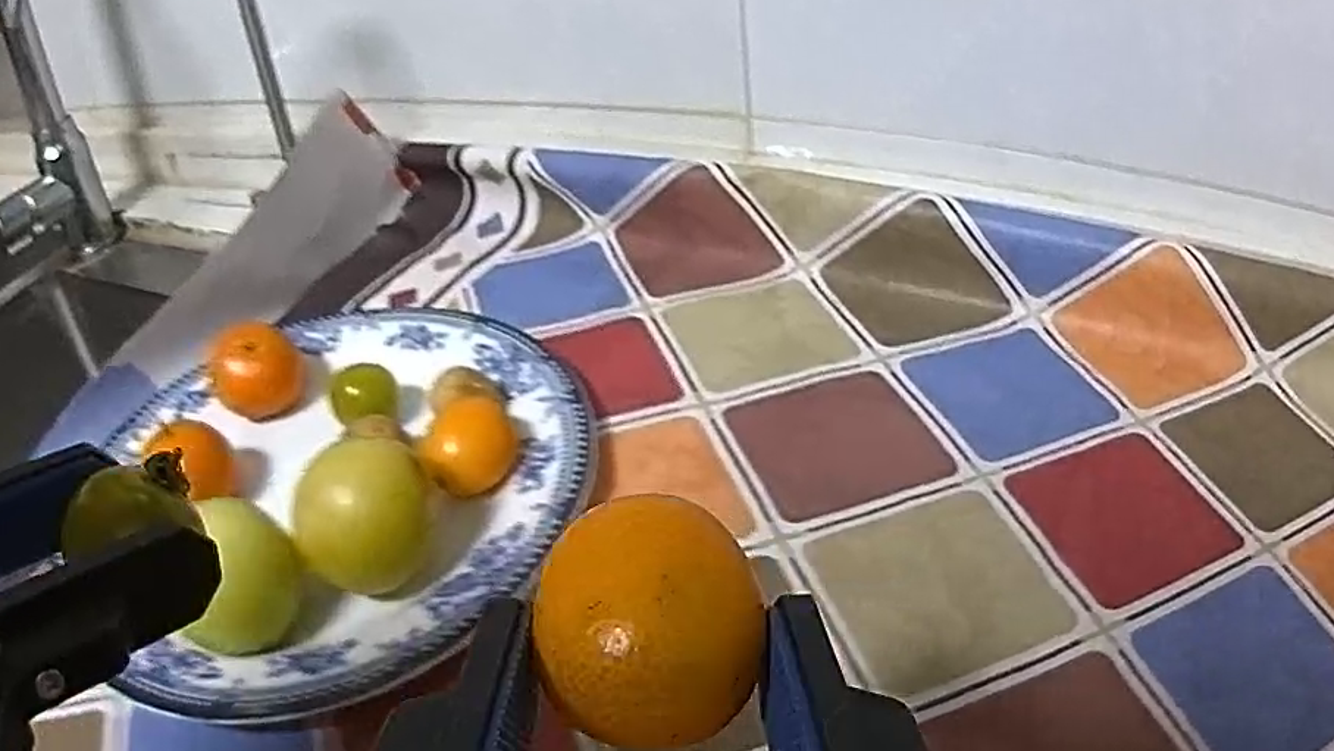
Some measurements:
[request] If the orange at column 647, row 623 and the green fruit at column 254, row 603 swapped places, which way would the orange at column 647, row 623 have to move across the image, left or right? Answer in JSON.
[reply] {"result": "left"}
[request] Would the lens need a longer focus distance for the green fruit at column 254, row 603 than for the orange at column 647, row 623? Answer in JSON.
[reply] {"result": "yes"}
[request] If each half of the frame held a separate inventory, which half's inventory, right or left, would be missing the green fruit at column 254, row 603? Answer in JSON.
[reply] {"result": "right"}
